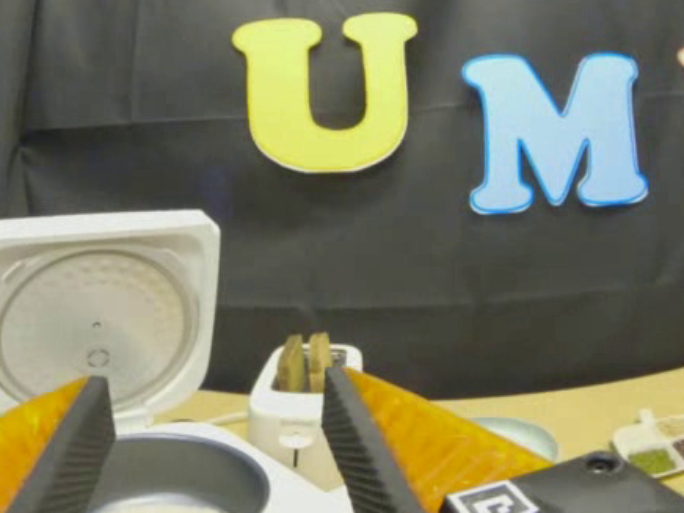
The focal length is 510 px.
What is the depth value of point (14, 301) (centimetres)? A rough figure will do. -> 35
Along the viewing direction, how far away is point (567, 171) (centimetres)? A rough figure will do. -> 89
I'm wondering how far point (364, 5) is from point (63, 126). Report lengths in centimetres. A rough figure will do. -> 73
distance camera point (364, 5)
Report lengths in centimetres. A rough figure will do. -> 90
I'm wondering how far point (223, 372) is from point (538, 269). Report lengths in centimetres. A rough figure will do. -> 65
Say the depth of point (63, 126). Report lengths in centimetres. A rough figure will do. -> 95
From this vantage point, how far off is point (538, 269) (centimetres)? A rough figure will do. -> 91
